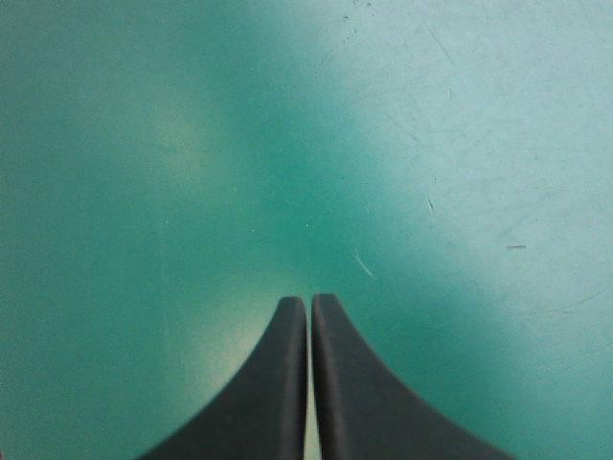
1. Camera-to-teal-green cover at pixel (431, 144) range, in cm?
28.5 cm.
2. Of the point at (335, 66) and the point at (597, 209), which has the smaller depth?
The point at (597, 209).
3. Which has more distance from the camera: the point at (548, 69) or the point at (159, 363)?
The point at (159, 363).
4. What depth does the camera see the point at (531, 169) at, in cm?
26.7 cm.
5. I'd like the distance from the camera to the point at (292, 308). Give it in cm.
10.7 cm.
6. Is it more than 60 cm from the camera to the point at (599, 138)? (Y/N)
N.
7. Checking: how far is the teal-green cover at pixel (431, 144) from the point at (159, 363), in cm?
22.7 cm.
